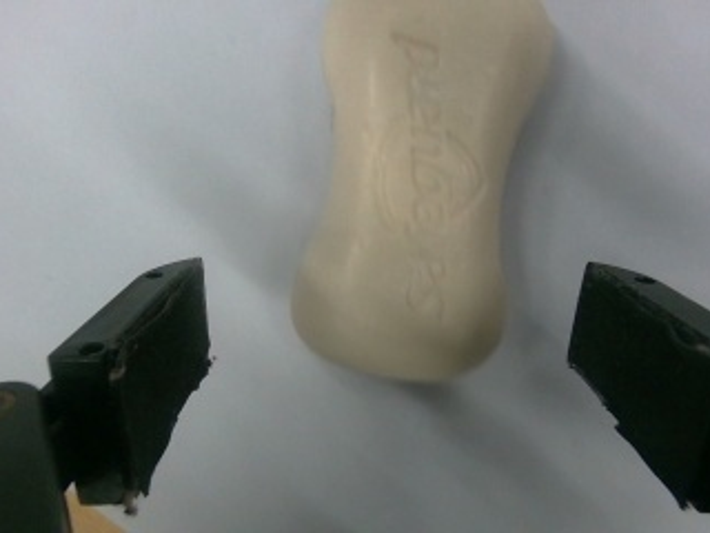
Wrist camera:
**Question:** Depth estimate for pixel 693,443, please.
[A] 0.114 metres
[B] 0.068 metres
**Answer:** B

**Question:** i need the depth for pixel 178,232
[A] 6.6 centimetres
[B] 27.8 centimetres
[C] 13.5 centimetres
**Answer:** C

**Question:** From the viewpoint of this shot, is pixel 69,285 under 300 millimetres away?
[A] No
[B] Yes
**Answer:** B

